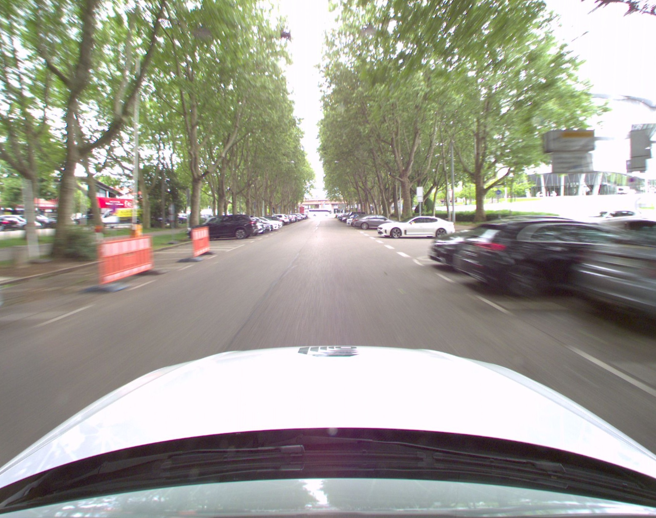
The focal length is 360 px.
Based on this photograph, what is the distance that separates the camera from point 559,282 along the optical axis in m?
6.63

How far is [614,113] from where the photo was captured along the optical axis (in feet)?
90.7

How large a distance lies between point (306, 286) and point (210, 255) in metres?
8.10

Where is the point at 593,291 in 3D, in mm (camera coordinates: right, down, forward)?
(3774, 438, 5281)

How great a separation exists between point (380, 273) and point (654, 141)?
30.2 ft

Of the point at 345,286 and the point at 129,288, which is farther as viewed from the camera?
the point at 129,288

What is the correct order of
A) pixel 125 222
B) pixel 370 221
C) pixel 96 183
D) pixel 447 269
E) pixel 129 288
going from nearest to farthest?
pixel 129 288 → pixel 447 269 → pixel 96 183 → pixel 370 221 → pixel 125 222

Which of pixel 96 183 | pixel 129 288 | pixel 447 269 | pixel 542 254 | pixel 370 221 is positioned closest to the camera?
pixel 542 254

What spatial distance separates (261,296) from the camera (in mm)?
6885

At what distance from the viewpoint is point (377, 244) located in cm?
1730

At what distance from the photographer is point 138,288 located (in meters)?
8.06

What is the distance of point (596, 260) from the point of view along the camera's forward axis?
5.40m

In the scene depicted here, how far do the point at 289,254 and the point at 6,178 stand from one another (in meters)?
47.2

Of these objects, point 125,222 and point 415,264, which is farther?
point 125,222

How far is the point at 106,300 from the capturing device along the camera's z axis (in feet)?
23.2

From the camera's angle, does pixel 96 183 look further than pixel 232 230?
Yes

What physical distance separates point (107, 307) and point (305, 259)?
630cm

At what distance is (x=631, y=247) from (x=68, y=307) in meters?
8.98

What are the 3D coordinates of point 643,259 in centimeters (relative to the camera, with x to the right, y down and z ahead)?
(400, -1, 466)

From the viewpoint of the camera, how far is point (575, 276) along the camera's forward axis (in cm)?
570

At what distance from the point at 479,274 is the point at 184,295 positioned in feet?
18.7

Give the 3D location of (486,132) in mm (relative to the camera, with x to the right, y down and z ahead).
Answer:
(12910, -10273, 28405)

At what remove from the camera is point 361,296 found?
6.71 meters
